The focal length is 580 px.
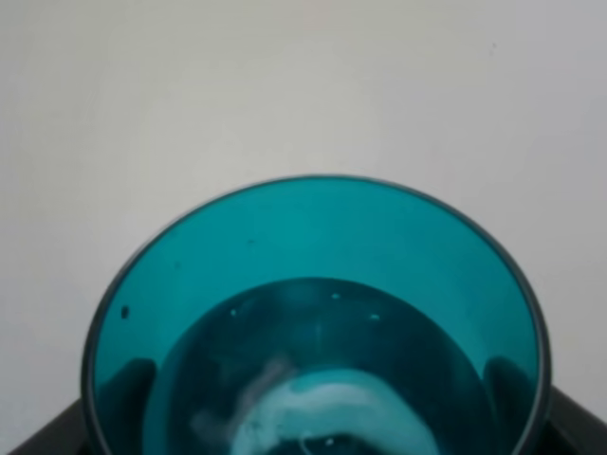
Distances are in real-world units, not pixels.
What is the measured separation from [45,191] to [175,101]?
0.086 meters

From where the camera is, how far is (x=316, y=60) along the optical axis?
1.113ft

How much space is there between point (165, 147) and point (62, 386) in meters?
0.132

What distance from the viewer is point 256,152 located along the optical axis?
286mm

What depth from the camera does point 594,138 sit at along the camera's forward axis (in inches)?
10.94

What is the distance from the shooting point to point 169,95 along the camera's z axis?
0.324 metres

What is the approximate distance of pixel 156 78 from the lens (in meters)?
0.335

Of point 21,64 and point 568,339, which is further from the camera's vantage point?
point 21,64

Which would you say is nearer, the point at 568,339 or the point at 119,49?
the point at 568,339

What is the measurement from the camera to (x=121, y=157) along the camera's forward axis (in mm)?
290

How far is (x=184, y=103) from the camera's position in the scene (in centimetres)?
31.9

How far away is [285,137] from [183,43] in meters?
0.115

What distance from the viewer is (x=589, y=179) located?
259 mm

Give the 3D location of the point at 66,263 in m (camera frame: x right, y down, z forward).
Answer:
(-0.100, 0.015, 0.245)

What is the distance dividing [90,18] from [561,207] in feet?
1.023

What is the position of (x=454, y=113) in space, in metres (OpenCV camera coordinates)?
(0.077, -0.060, 0.299)
